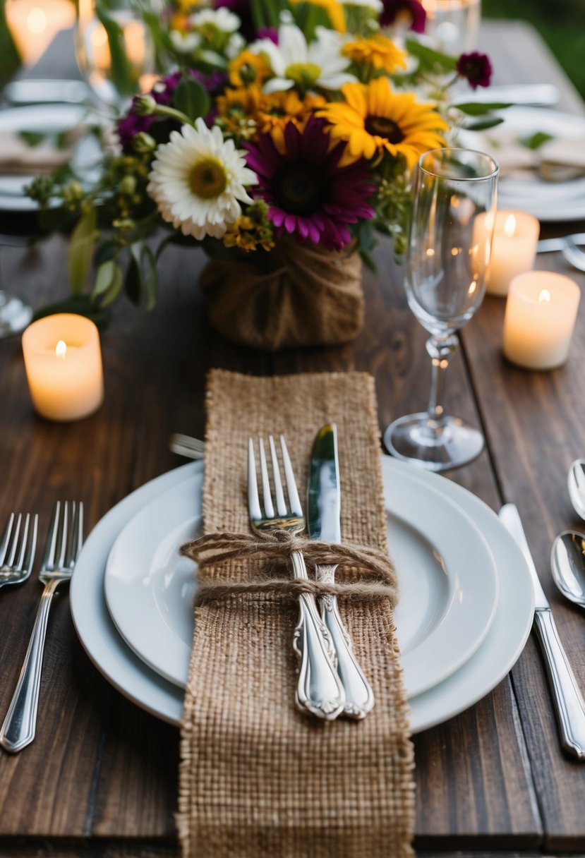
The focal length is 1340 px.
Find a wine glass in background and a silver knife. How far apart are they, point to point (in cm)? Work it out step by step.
Wine glass in background: pixel (445, 290), depth ~ 94.2 cm
Silver knife: pixel (333, 533), depth ~ 85.2 cm
Offset across the image ~ 18.3 cm
Depth offset = 94.2 - 85.2 = 9.0 cm
Distance = sqrt(offset across the image**2 + depth offset**2) = sqrt(18.3**2 + 9.0**2) = 20.4 cm
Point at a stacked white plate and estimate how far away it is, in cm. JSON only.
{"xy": [432, 607], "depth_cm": 80.9}
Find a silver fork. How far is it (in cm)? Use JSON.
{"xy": [310, 623], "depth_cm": 77.1}
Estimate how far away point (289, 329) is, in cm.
109.0
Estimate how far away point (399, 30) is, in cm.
120.3
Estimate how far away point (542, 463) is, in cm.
97.3
